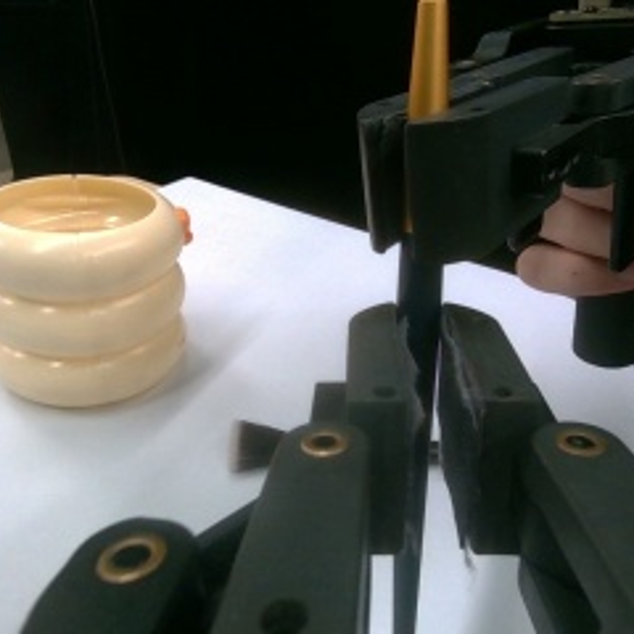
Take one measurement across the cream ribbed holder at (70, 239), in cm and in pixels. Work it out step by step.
Actual span ≈ 12.7 cm
Opposite edges: (72, 175), (72, 405)
Apparent span = 405 - 175 = 230 px
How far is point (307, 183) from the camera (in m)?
1.13
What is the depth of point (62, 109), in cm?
128.7
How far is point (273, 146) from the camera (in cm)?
112.4
